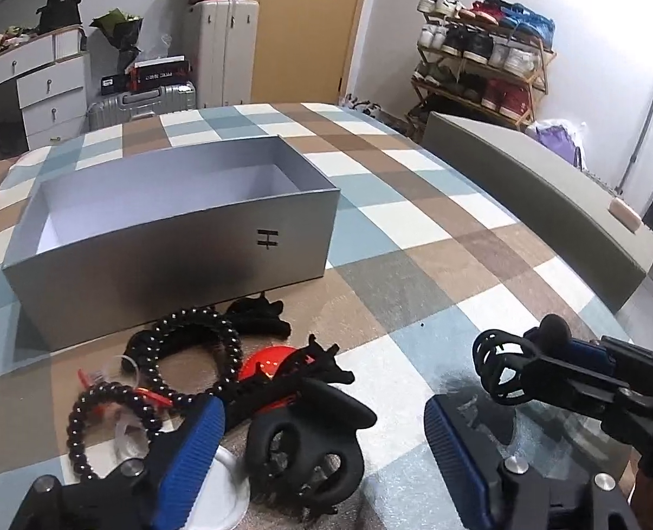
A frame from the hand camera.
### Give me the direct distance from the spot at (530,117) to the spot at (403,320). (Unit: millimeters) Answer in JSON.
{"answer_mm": 1497}

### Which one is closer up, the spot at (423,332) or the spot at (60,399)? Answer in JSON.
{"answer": "spot at (60,399)"}

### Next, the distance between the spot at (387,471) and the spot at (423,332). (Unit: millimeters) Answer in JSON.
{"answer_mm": 91}

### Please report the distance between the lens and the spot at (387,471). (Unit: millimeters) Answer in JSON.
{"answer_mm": 128}

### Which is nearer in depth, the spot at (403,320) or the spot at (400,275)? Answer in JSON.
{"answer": "spot at (403,320)"}

